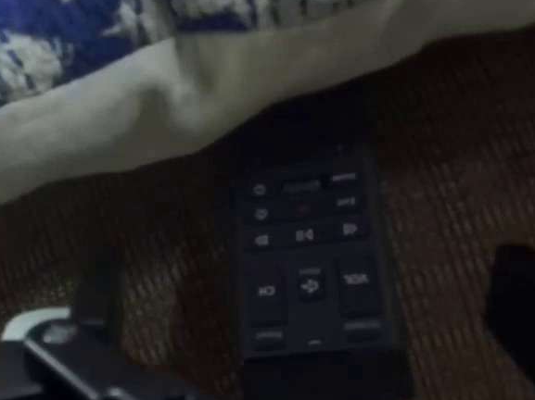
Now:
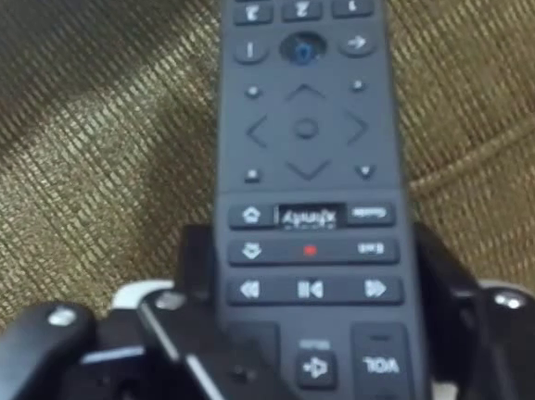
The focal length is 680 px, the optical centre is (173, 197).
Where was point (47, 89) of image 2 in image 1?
[49, 254]
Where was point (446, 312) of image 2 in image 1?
on the gripper
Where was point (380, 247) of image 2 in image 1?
moved
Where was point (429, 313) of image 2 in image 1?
on the gripper
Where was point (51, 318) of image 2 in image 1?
on the gripper
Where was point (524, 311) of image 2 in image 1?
on the gripper
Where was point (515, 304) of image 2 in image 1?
on the gripper
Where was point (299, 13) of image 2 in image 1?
out of view
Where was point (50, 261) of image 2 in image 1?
out of view
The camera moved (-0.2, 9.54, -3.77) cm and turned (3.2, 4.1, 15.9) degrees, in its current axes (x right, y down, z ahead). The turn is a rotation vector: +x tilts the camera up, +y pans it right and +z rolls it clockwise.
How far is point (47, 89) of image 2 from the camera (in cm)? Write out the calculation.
In image 1: (49, 254)
Lens distortion: small
With the camera's turn undone = (49, 254) rotated by (-3.2, -4.1, -15.9) degrees = (24, 333)
Shift in y = 333 - 89 = 244 px
Pixels from centre = 333 - 197 = 136 px
Depth = (focal length * move down - pixels from centre * move ahead) / shift = (680 * 9.54 - 136 * (-3.77)) / 244 = (6487.2 - (-512.72)) / 244 = 6999.92 / 244 = 28.7 cm
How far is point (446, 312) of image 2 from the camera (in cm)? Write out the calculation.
In image 1: it moves with the camera, so can't triangulate
Depth by eye ~ 13.4 cm
